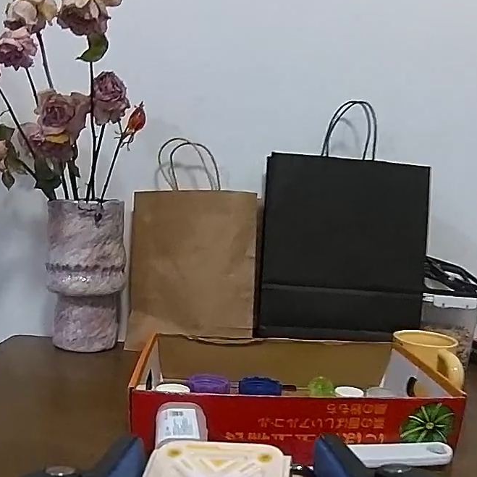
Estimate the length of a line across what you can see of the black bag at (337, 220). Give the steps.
True size ≈ 25.6 cm
Edges: (263, 216), (427, 226)
Size in the image = √((427 - 263)² + (226 - 216)²) = 164 px
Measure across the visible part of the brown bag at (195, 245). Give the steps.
True size ≈ 20.8 cm
Edges: (131, 242), (255, 249)
Size in the image = √((255 - 131)² + (249 - 242)²) = 124 px
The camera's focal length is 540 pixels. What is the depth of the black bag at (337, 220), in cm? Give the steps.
Depth = focal length · true size / size in the image = 540 · 25.6 / 164 = 84.3 cm
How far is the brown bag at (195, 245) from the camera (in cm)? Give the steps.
Depth = focal length · true size / size in the image = 540 · 20.8 / 124 = 90.6 cm
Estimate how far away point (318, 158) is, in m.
0.789
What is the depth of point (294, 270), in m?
0.815
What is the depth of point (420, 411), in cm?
49.9
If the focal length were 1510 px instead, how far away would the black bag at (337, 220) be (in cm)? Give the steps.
Depth = focal length · true size / size in the image = 1510 · 25.6 / 164 = 235.7 cm
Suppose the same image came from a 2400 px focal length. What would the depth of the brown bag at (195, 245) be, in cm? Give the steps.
Depth = focal length · true size / size in the image = 2400 · 20.8 / 124 = 402.6 cm
